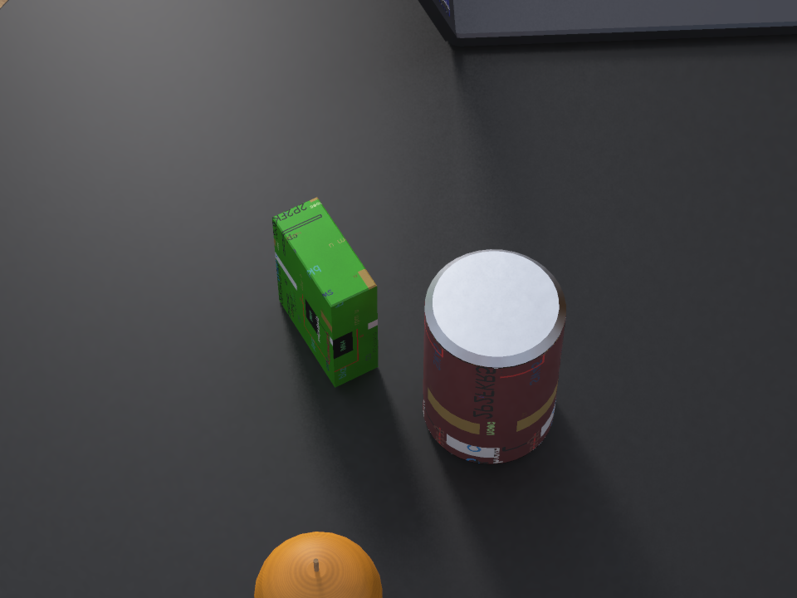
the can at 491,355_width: 0.07m
